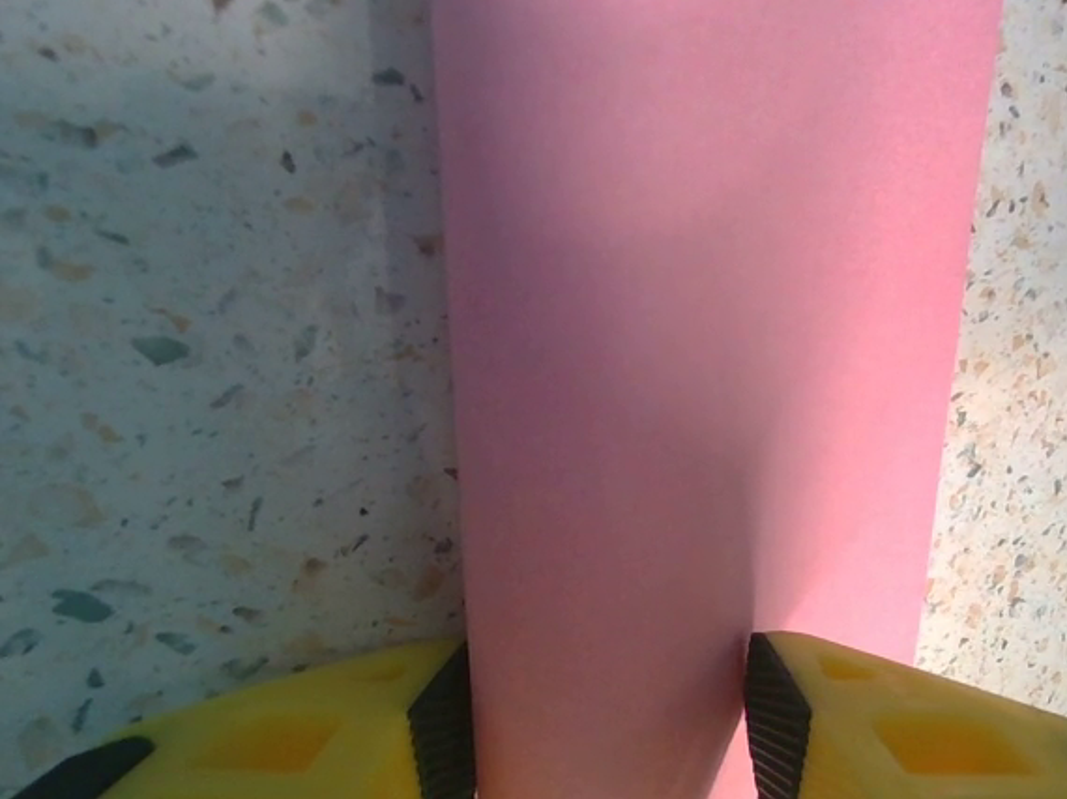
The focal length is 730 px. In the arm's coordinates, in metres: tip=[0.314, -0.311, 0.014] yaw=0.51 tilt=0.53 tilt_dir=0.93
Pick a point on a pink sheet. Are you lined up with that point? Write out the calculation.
Pink sheet: at (708, 150)
Spot straight below the gripper: (608, 665)
Gap right in the image: about 0.012 m
Gap up in the image: about 0.063 m
Image right, in the arm's axes = (cos(yaw), sin(yaw)) = (cos(0.51), sin(0.51)) = (0.873, 0.488)
Image up, in the arm's axes = (-sin(yaw), cos(yaw)) = (-0.488, 0.873)
Move = gap right * image right + gap up * image up = 0.012 * (0.873, 0.488) + 0.063 * (-0.488, 0.873) = (-0.020, 0.061) m
Target = tip + move = (0.314, -0.311) + (-0.020, 0.061) = (0.294, -0.250) m
Distance to move = sqrt((-0.020)^2 + 0.061^2) = 0.064 m
Lined up (within 0.02 m)? 0.064 >= 0.02, so no
